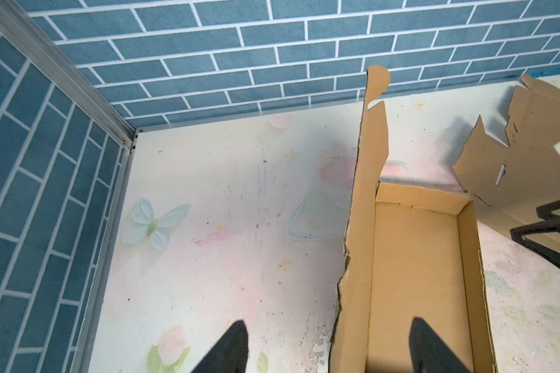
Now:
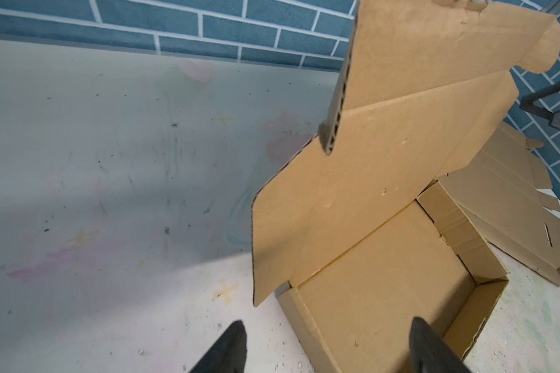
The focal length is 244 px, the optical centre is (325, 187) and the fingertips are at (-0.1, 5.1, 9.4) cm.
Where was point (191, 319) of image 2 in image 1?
[265, 277]
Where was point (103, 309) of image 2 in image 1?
[228, 263]
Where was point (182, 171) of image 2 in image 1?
[267, 190]
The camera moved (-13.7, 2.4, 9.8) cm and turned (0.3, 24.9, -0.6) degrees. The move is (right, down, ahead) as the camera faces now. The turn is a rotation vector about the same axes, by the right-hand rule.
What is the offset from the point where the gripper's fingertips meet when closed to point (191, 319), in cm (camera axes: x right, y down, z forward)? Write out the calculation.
Same point in image 1: (265, 277)
Lens distortion: small
With the camera's turn undone = (265, 277) rotated by (-0.3, -24.9, 0.6) degrees = (128, 299)
Shift in x = 128 - 191 = -63 px
Pixels from centre = 128 - 325 = -197 px
Depth = (focal length * move right - pixels from centre * move ahead) / shift = (244 * (-13.7) - (-197) * 9.8) / (-63) = (-3342.8 - (-1930.6)) / (-63) = -1412.2 / (-63) = 22.4 cm
Right of the camera: about -12.3 cm
Down from the camera: about 11.2 cm
Offset = (right, down, depth) - fingertips = (-12.3, 11.2, 22.4) - (-0.1, 5.1, 9.4) = (-12.2, 6.1, 13.0) cm
Would closing now pinch that exact spot? no
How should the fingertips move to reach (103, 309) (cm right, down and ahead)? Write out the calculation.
Same point in image 1: (228, 263)
Lens distortion: small
With the camera's turn undone = (228, 263) rotated by (-0.3, -24.9, 0.6) degrees = (65, 290)
Shift in x = 65 - 103 = -38 px
Pixels from centre = 65 - 325 = -260 px
Depth = (focal length * move right - pixels from centre * move ahead) / shift = (244 * (-13.7) - (-260) * 9.8) / (-38) = (-3342.8 - (-2548)) / (-38) = -794.8 / (-38) = 20.9 cm
Right of the camera: about -19.1 cm
Down from the camera: about 9.6 cm
Offset = (right, down, depth) - fingertips = (-19.1, 9.6, 20.9) - (-0.1, 5.1, 9.4) = (-19.0, 4.5, 11.5) cm
Would closing now pinch that exact spot? no
